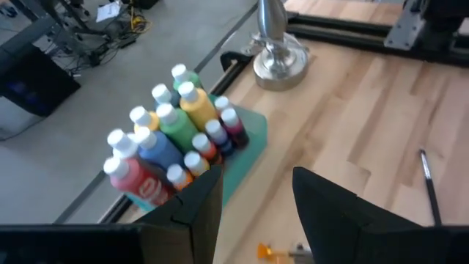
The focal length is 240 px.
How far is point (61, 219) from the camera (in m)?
1.596
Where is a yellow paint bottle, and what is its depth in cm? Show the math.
Location: (196, 105)
Edge pixels: (181, 85), (209, 120)
Span in pixels = √((209 - 181)² + (120 - 85)²) = 45 px
Real span ≈ 7.6 cm
Distance = focal length · real span / span in pixels = 240 · 7.6 / 45 = 40.5 cm
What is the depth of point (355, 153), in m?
0.433
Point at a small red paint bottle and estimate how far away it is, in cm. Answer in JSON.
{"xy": [233, 125], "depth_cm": 42.8}
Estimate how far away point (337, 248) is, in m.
0.069
